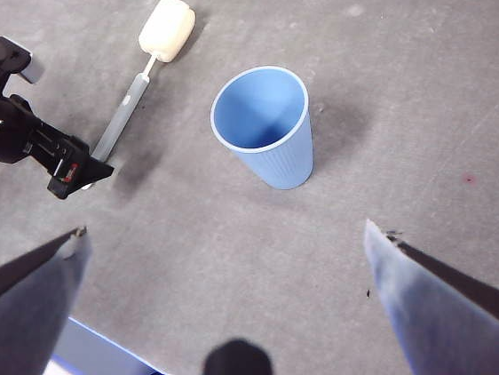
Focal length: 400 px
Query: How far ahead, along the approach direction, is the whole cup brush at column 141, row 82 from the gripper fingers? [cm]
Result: The whole cup brush at column 141, row 82 is 41 cm ahead.
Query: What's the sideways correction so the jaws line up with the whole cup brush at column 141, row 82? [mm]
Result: Around 117 mm to the left.
